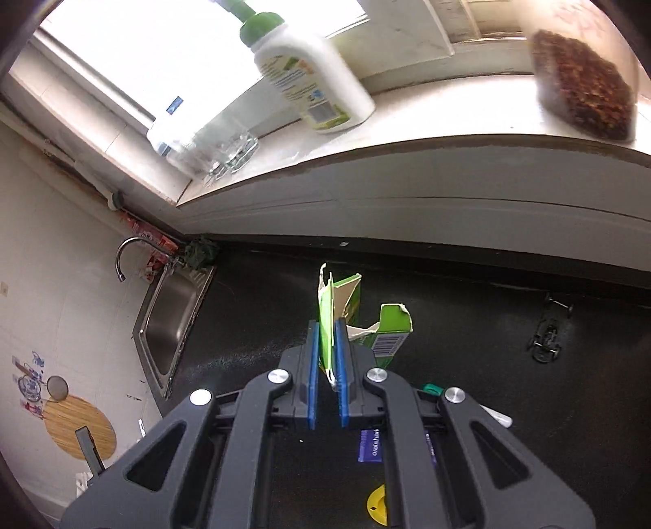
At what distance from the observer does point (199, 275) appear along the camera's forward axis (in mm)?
589

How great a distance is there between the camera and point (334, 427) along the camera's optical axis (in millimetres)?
239

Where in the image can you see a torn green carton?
(338, 301)

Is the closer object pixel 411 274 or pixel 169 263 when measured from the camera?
pixel 411 274

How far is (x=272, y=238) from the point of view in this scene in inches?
16.53

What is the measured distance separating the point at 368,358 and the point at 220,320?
0.421 m

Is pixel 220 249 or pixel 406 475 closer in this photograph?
pixel 406 475

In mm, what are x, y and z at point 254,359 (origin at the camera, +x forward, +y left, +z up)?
(345, 109, -137)

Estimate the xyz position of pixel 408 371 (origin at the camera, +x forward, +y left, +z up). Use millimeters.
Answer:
(229, -82, -105)

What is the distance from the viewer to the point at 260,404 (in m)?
0.066

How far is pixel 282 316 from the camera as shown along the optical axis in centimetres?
35.1

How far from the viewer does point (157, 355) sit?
652mm

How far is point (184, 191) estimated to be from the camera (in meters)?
0.504

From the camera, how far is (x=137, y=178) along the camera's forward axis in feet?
1.391

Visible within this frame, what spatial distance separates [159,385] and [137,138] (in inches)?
24.67

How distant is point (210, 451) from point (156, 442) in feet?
0.055

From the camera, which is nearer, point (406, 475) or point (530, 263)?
point (406, 475)

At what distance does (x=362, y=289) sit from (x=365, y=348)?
198mm
